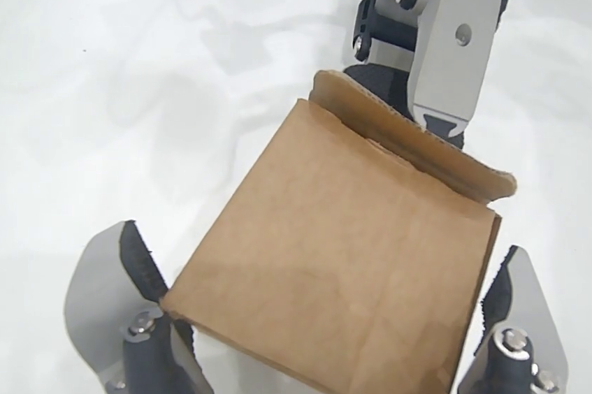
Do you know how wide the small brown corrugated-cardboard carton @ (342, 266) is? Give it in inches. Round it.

3 in

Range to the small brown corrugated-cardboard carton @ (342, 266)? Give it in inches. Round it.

4 in

